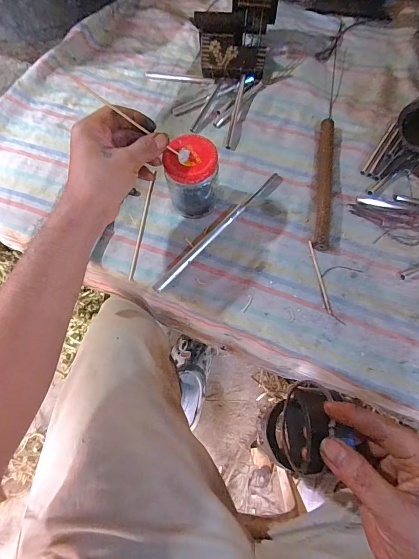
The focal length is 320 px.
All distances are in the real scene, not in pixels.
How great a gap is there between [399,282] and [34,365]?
0.416 m

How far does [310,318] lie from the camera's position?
393mm

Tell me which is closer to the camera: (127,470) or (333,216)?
(127,470)

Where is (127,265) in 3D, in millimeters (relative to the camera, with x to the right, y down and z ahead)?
(-109, -19, 427)

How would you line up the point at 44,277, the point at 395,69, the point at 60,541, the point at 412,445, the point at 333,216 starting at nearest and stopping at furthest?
the point at 412,445 < the point at 44,277 < the point at 60,541 < the point at 333,216 < the point at 395,69

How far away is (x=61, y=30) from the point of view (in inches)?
21.74

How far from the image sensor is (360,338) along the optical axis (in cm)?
38.1

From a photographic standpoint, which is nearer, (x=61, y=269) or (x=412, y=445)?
(x=412, y=445)

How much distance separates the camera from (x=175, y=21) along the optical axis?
1.906ft

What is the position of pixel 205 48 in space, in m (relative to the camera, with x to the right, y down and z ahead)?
(-0.007, -0.350, 0.488)

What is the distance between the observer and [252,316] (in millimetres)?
396

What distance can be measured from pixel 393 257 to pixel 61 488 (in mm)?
484

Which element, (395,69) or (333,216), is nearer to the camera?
(333,216)

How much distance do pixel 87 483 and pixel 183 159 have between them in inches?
15.07

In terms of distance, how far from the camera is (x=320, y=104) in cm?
49.8

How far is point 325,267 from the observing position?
41.3 centimetres

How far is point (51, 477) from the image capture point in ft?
1.224

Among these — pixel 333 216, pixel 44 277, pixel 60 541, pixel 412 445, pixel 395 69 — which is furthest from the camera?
pixel 395 69

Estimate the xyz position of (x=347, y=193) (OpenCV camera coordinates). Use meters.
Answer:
(0.193, -0.120, 0.448)

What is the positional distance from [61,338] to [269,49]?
0.559 metres

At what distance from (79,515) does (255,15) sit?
0.691 metres

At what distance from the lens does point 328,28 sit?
550 millimetres

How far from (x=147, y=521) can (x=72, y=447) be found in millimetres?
117
